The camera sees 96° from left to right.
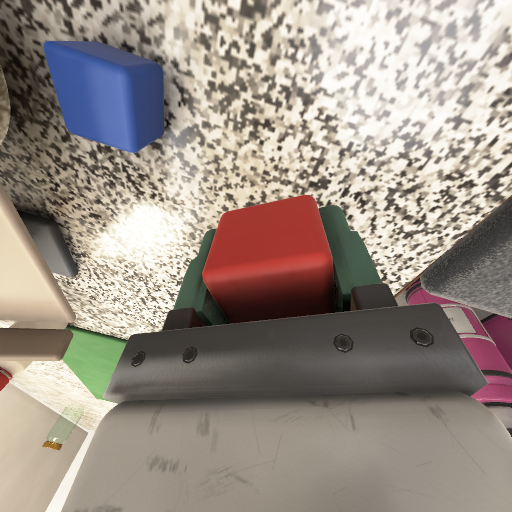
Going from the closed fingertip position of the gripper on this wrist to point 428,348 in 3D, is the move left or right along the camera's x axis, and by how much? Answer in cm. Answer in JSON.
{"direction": "right", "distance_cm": 2.8}

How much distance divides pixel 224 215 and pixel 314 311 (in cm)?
6.3

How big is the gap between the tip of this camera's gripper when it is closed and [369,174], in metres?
0.115

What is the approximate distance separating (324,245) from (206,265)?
4.5 cm

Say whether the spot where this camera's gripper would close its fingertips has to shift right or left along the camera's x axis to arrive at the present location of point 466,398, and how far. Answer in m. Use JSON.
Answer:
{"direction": "right", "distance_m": 0.031}

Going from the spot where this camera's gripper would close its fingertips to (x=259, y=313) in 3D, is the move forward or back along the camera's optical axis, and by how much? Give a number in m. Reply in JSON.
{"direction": "back", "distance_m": 0.034}

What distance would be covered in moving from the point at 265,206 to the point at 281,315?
0.170ft

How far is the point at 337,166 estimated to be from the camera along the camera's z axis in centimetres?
18.6

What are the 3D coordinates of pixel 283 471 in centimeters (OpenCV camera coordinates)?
(0.5, 4.1, 4.4)

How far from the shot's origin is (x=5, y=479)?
3.244 feet

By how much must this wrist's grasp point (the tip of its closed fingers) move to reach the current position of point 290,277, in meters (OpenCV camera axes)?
(0.001, 0.015, -0.049)

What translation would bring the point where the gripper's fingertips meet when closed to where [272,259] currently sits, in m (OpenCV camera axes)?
(-0.005, 0.008, -0.049)

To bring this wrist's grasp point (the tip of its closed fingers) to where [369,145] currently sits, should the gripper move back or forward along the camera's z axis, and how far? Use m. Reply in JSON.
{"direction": "forward", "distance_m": 0.041}

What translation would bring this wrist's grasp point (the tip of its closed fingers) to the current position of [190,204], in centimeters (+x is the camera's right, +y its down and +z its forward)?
(-7.7, -4.5, 10.0)

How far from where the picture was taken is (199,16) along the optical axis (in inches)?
5.45

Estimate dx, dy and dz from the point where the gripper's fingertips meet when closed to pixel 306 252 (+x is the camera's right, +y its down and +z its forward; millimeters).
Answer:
(6, 6, -52)

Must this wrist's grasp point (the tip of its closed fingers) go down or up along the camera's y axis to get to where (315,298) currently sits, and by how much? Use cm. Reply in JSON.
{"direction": "down", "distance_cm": 2.3}

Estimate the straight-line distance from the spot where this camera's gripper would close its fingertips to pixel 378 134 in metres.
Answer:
0.119

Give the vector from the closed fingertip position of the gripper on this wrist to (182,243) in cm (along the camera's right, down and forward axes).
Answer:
(-9.8, -0.8, 13.8)

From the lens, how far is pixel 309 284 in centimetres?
8.3
